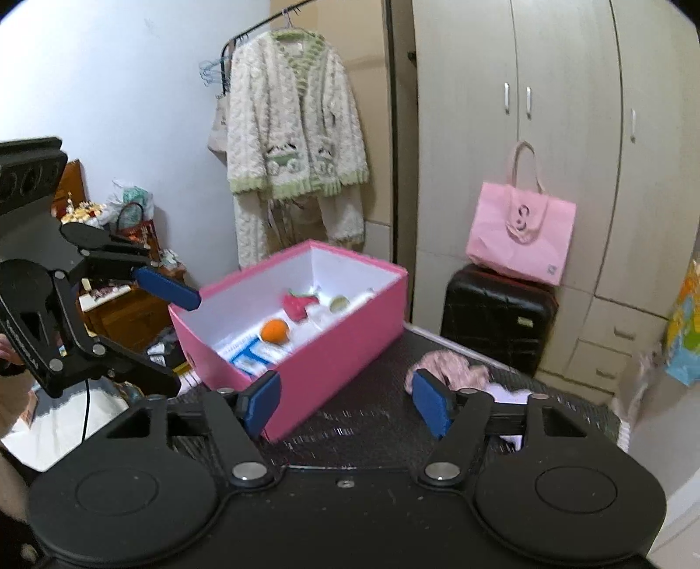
What's the difference between how far the spot at (466, 270) is and how far the orange ball at (274, 330) is from the camera?
a) 85 centimetres b) 137 centimetres c) 53 centimetres
Answer: c
What's the difference between how far the spot at (218, 218) is and how far the spot at (348, 63) is from the camera?
a) 172 centimetres b) 49 centimetres c) 92 centimetres d) 323 centimetres
Answer: b
What's the difference between how far the spot at (157, 78) is and how far the spot at (273, 274) is from the camera?
a) 51 centimetres b) 27 centimetres
Answer: a
What's the difference between how far the spot at (147, 343) is and how far the spot at (466, 407) is from the camera?
a) 61 centimetres b) 106 centimetres c) 35 centimetres
Answer: b
Find the distance between the orange ball at (274, 330) and the spot at (273, 274).
a) 10 centimetres b) 15 centimetres
Answer: a
How far are the spot at (466, 407) and the spot at (466, 270) from each other?
a) 61 centimetres b) 101 centimetres
Answer: b
